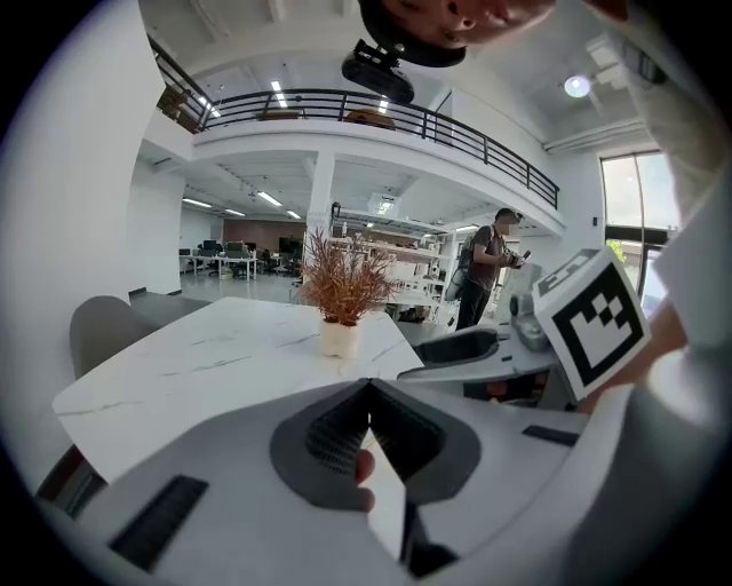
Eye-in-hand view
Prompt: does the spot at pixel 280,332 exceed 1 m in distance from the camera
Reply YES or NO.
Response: NO

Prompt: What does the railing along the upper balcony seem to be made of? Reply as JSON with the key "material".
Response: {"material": "metal"}

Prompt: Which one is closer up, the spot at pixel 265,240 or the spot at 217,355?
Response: spot at 217,355

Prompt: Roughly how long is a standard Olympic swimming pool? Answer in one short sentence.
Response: A standard Olympic swimming pool is 50 metres long.

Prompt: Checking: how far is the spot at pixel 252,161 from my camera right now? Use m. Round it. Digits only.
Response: 2.2

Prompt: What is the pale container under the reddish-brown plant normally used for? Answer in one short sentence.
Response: It is used for holding a plant.

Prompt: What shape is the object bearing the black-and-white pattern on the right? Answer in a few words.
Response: A cube or box shape.

